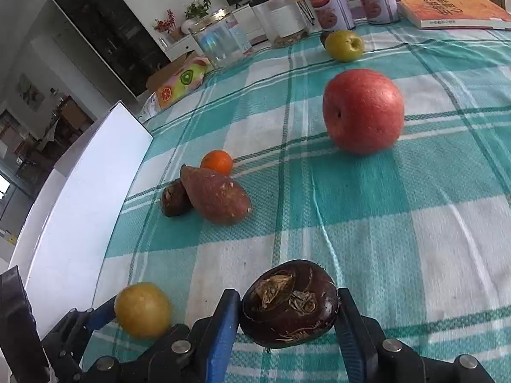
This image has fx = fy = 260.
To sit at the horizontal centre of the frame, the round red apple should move left.
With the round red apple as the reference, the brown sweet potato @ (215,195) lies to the left in the picture.
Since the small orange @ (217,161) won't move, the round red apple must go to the left in the image to meet it.
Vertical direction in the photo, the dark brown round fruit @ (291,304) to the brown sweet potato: up.
